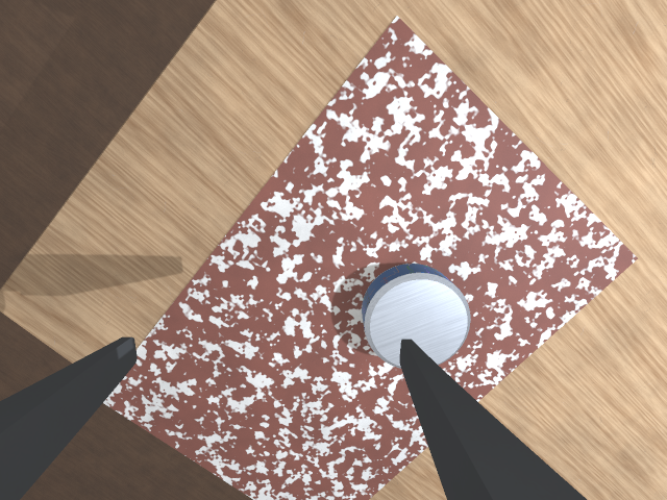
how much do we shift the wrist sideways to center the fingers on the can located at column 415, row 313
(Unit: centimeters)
From here, 9.3 cm right.
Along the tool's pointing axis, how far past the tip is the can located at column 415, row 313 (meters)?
Something like 0.111 m.
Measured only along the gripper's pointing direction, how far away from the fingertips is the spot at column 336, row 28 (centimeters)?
15.4 cm or so.
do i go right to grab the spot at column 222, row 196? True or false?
false
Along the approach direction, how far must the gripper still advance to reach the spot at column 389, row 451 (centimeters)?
That'd be 14.3 cm.
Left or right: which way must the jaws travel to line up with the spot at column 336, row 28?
Right.
